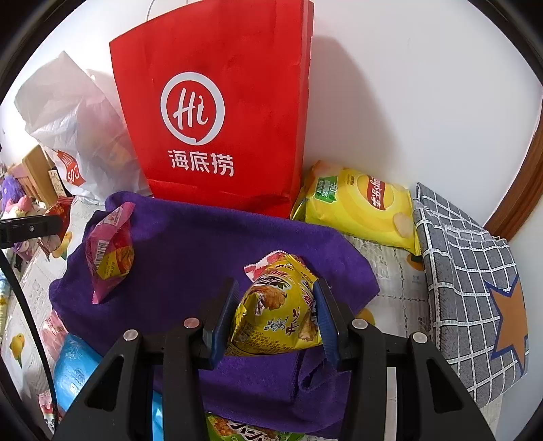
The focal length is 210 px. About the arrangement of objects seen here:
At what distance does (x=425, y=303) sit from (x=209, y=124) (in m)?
0.322

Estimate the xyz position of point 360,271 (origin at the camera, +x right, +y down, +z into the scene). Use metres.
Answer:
(0.089, 0.042, 0.204)

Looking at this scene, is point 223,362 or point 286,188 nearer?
point 223,362

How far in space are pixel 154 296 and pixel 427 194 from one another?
0.422 meters

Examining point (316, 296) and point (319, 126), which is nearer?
point (316, 296)

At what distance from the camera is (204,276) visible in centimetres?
22.0

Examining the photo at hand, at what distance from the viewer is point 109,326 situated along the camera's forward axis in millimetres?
165

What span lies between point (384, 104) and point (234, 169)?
223 millimetres

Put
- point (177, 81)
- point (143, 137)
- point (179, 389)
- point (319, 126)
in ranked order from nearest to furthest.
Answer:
point (179, 389) < point (177, 81) < point (143, 137) < point (319, 126)

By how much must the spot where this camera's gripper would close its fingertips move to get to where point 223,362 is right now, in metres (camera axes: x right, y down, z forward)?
(-0.049, 0.084, 0.031)

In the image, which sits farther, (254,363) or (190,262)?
(190,262)

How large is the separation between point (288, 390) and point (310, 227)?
171mm

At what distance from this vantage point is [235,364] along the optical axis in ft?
0.524

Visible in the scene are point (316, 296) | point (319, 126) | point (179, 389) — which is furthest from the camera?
point (319, 126)

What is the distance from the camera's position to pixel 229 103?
16.3 centimetres

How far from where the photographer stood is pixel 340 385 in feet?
0.416

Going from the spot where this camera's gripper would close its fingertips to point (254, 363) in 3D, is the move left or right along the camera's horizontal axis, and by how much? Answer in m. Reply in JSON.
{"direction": "left", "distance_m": 0.020}

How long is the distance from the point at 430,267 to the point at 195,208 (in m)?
0.291

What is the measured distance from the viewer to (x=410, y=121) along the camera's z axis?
0.741ft

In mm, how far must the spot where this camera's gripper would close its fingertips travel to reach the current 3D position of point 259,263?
98

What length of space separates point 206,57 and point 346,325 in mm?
218

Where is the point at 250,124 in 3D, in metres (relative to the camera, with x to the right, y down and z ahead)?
(-0.023, -0.098, 0.174)

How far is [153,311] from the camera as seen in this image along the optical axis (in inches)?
7.39

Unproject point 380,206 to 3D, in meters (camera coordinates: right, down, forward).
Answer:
(0.140, -0.032, 0.253)

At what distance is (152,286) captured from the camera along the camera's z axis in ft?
0.682

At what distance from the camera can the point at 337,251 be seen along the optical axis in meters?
0.215

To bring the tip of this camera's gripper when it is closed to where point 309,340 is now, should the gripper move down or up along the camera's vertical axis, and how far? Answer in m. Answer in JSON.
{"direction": "down", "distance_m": 0.021}
